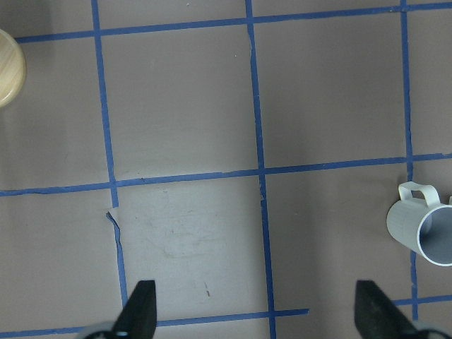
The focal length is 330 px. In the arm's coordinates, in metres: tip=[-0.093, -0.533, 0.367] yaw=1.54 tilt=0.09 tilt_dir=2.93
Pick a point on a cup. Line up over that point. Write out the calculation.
Cup: pixel (419, 222)
Going straight down, the gripper lands at: (233, 201)
Gap right in the picture ~ 0.251 m
Gap up in the picture ~ -0.025 m
Picture right, in the arm's axes = (cos(yaw), sin(yaw)) = (cos(1.54), sin(1.54)) = (0.031, 1.000)
Picture up, in the arm's axes = (-sin(yaw), cos(yaw)) = (-1.000, 0.031)
Move = gap right * picture right + gap up * picture up = 0.251 * (0.031, 1.000) + (-0.025) * (-1.000, 0.031) = (0.033, 0.250) m
New position = tip + move = (-0.093, -0.533) + (0.033, 0.250) = (-0.060, -0.283) m
Distance to move = sqrt(0.033**2 + 0.250**2) = 0.252 m
Lined up before the move (within 0.02 m)? 0.252 >= 0.02, so no
